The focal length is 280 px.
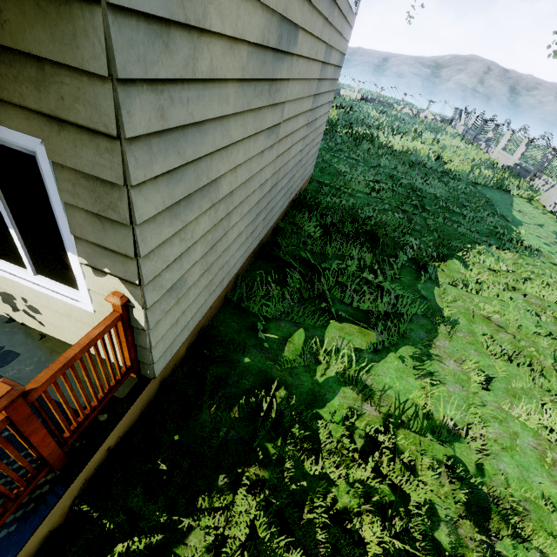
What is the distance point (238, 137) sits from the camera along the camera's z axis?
2.67 m

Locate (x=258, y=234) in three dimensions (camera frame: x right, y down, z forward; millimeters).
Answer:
(-347, -779, 4938)

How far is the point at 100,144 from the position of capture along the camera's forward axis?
1.45 meters

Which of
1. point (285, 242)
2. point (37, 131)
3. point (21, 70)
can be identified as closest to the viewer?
point (21, 70)

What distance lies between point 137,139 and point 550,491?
17.1 feet

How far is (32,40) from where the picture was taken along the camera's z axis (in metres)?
1.24

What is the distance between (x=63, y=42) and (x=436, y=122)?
145 feet

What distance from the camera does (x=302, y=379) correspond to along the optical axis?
11.7ft

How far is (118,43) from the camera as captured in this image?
3.93 ft

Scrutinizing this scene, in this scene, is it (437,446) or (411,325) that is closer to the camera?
(437,446)

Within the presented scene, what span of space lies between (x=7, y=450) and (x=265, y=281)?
3.40m

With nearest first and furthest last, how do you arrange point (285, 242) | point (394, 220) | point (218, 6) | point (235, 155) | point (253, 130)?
1. point (218, 6)
2. point (235, 155)
3. point (253, 130)
4. point (285, 242)
5. point (394, 220)

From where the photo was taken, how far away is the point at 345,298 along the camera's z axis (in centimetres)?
492

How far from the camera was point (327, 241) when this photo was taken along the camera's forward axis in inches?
255

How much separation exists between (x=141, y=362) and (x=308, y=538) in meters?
2.12

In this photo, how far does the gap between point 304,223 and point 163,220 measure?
5049 millimetres

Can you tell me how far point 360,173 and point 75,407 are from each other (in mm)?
11601

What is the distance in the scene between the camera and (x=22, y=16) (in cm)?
120

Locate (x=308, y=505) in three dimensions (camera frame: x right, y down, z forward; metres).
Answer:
(0.28, 2.08, 2.56)

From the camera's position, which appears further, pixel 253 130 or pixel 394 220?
pixel 394 220

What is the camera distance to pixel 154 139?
1.62 m

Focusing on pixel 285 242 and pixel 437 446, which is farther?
pixel 285 242

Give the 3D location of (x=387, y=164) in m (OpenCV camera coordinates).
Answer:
(5.19, -5.39, 13.23)
